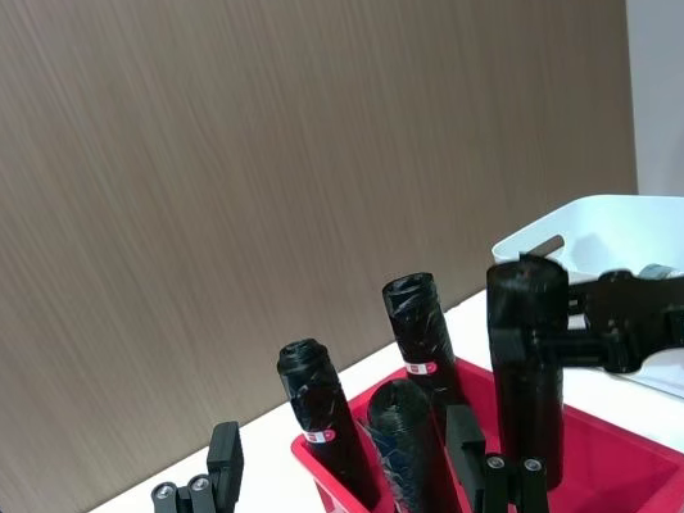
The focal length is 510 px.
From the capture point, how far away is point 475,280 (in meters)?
0.739

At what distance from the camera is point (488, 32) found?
0.669m

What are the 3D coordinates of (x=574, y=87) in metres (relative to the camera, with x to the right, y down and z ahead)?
(0.344, -0.250, 0.762)

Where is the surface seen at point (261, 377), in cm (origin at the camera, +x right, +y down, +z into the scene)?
(-9.7, 14.5, 60.1)

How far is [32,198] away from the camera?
0.455 metres

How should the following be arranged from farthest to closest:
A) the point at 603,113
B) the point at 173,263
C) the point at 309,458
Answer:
the point at 603,113 → the point at 173,263 → the point at 309,458

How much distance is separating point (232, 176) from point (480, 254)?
1.244 ft

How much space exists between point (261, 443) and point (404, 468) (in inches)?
12.51

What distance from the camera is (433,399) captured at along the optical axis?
44.8 cm

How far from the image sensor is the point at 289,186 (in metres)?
0.575

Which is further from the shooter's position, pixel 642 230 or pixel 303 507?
pixel 642 230

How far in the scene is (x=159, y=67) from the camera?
0.488 metres

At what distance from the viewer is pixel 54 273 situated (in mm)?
475

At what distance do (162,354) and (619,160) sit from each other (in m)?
0.763

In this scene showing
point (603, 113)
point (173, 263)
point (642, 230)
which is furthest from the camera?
point (603, 113)

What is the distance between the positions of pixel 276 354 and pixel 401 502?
328 mm

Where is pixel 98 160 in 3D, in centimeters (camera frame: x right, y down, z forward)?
(-23.4, -9.2, 47.6)

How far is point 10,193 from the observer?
447 mm

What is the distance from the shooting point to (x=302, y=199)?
23.03 inches

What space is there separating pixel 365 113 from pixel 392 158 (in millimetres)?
66

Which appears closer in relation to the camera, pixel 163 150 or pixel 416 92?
pixel 163 150

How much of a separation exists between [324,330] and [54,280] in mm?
306

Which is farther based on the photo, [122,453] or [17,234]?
[122,453]
